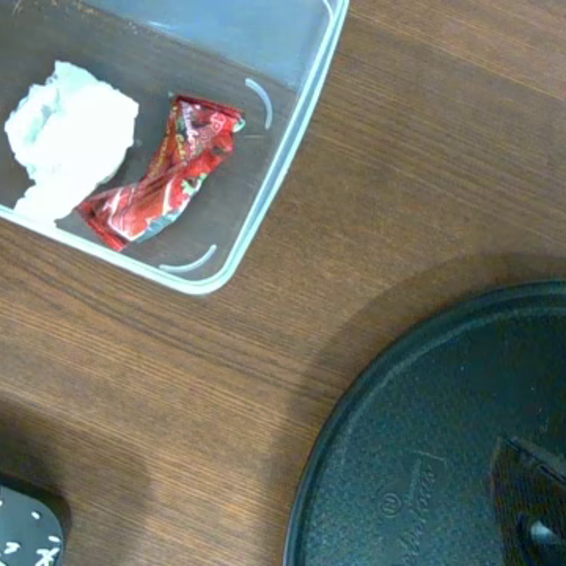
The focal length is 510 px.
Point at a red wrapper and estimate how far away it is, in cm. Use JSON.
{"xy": [128, 213], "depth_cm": 29.7}
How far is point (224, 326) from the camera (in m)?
0.32
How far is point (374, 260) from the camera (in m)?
0.34
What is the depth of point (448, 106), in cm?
35.9
